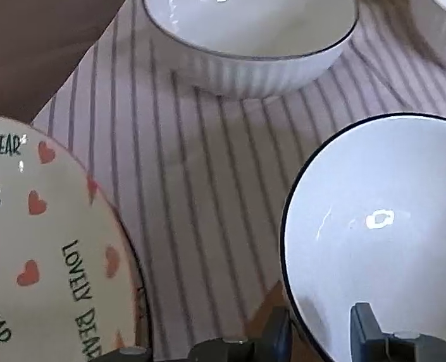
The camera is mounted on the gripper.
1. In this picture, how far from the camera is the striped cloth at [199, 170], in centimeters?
25.6 centimeters
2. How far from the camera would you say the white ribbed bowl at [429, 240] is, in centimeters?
19.1 centimeters
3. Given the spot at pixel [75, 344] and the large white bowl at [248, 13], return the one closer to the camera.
the spot at pixel [75, 344]
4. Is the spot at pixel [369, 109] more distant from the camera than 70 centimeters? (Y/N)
N
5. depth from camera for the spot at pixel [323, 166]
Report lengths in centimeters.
16.9 centimeters
